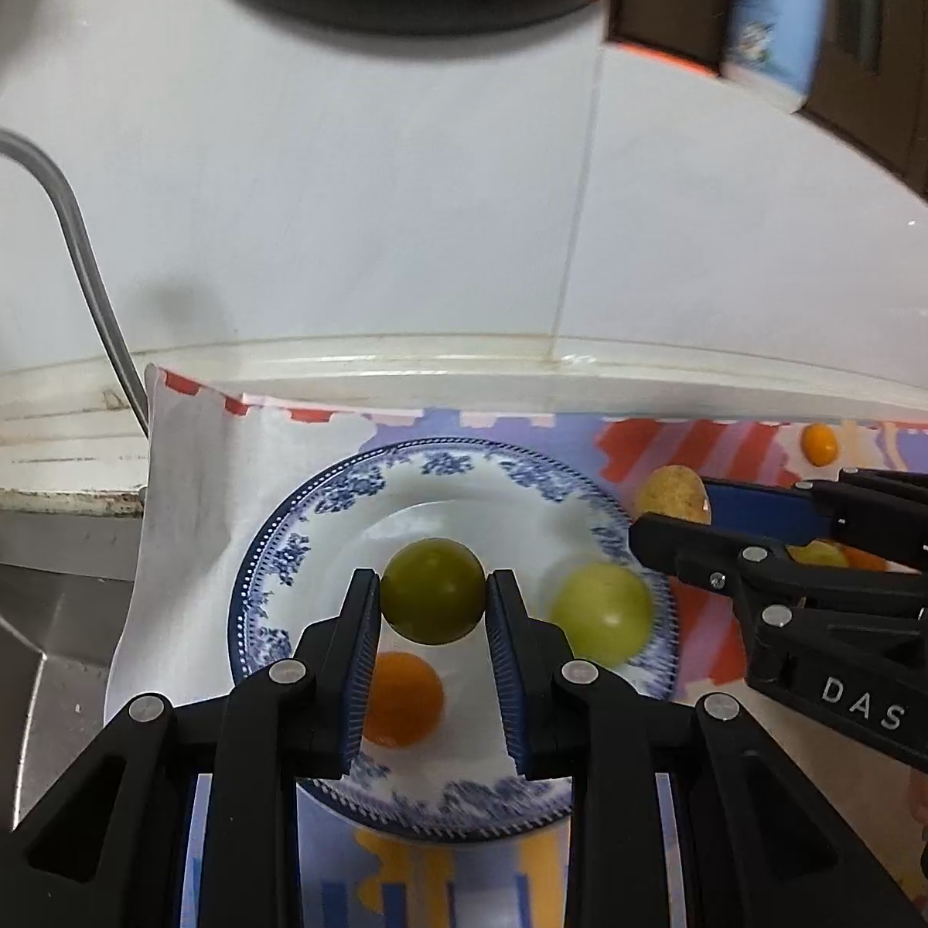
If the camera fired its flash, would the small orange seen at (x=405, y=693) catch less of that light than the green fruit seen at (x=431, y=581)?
yes

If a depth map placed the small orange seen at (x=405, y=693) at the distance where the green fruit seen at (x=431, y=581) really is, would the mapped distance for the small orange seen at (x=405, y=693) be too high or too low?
too low

